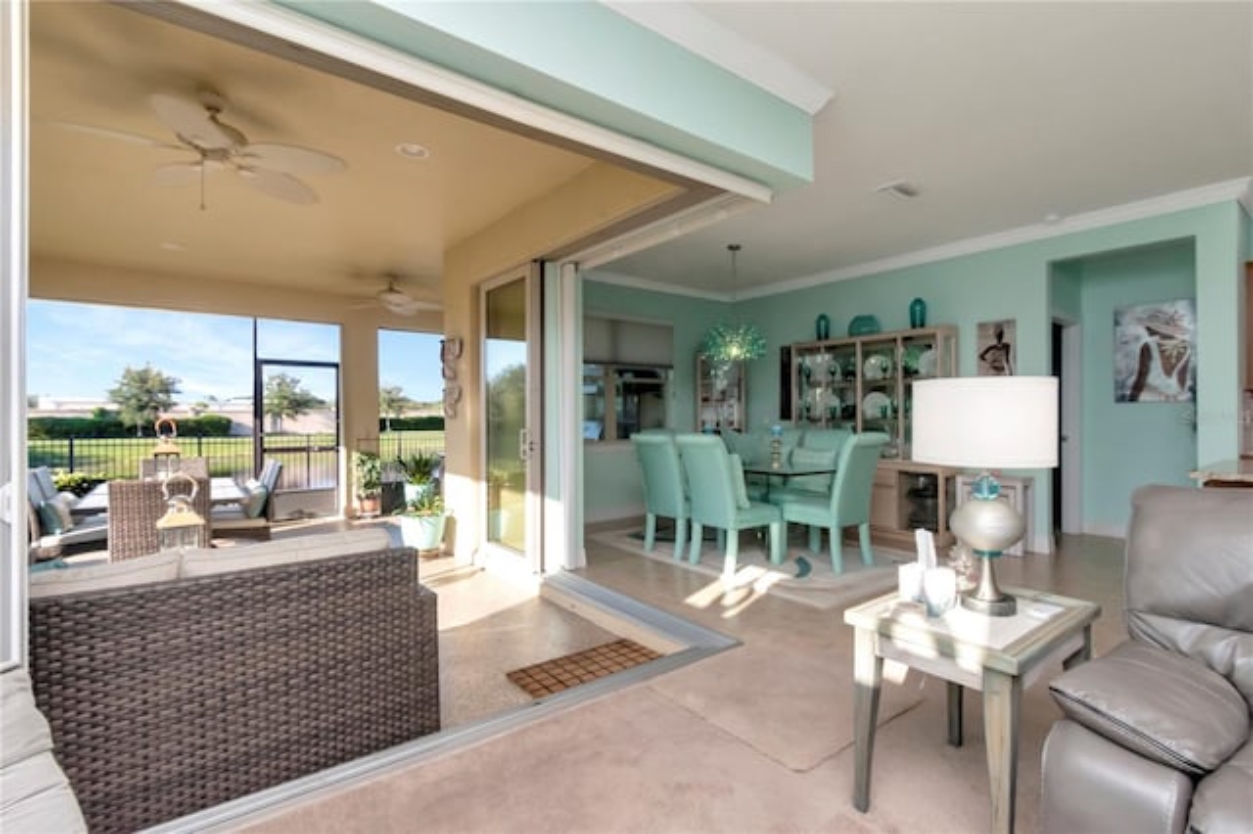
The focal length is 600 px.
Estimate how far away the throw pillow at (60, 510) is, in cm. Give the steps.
Endpoints: (59, 492), (59, 533)
Actual size ≈ 29.1 cm
Size in the image = 533 - 492 = 41 px
Depth = focal length · actual size / size in the image = 600 · 29.1 / 41 = 425.9 cm
